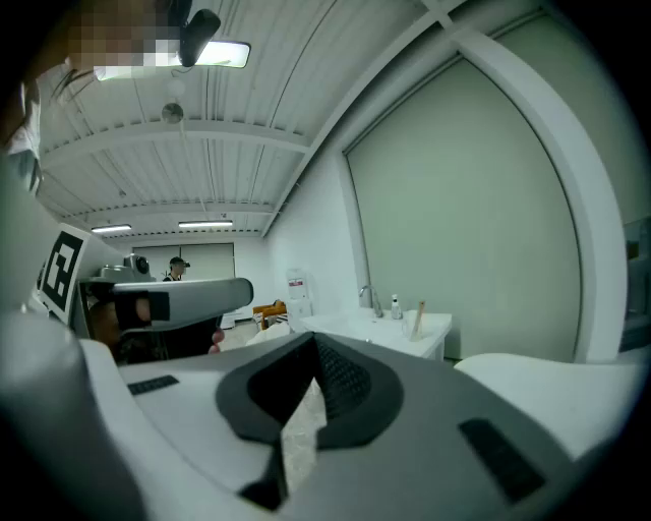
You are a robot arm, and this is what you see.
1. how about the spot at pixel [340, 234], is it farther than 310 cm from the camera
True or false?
false
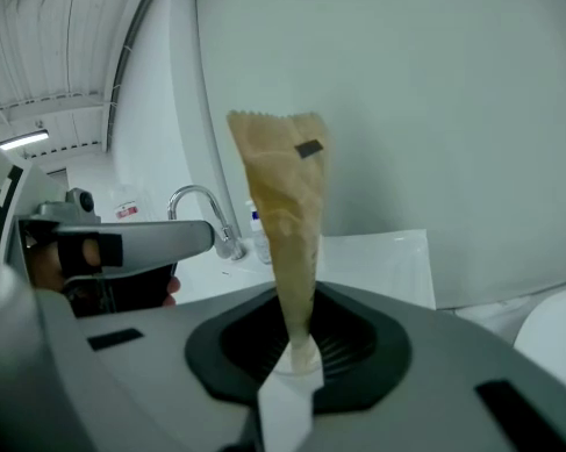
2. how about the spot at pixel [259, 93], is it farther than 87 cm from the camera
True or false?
false
